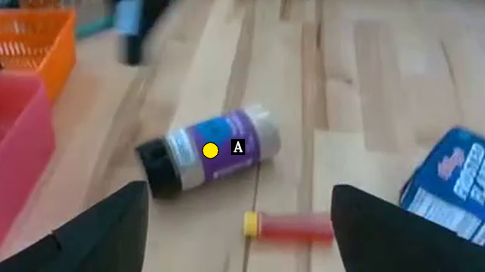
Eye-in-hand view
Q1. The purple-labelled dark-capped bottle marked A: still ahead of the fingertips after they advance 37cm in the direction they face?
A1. no

